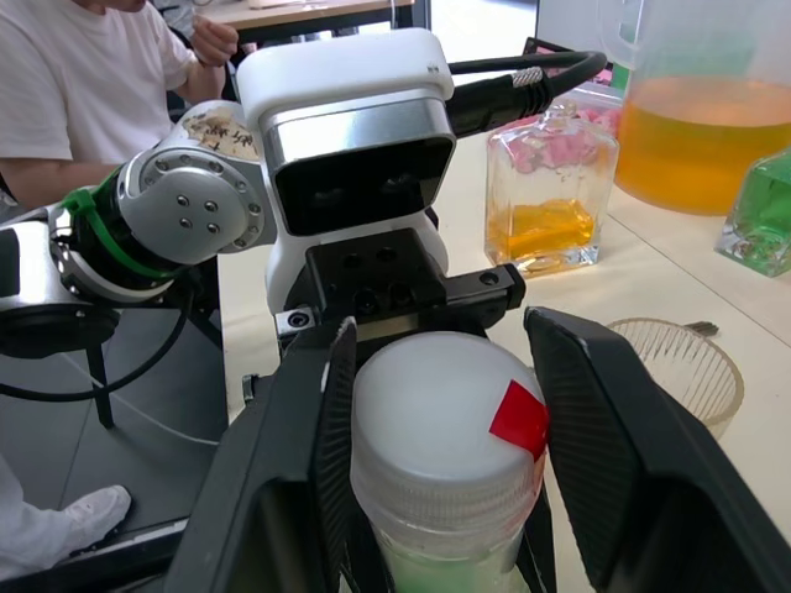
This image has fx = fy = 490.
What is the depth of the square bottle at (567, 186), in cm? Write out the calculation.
Physical size ≈ 10.4 cm
Edges: (486, 184), (612, 188)
Size in pixels = √((612 - 486)² + (188 - 184)²) = 126 px
Distance = focal length × physical size / size in pixels = 490 × 10.4 / 126 = 40.4 cm
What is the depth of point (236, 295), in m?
0.431
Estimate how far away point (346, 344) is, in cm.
9.0
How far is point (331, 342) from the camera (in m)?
0.080
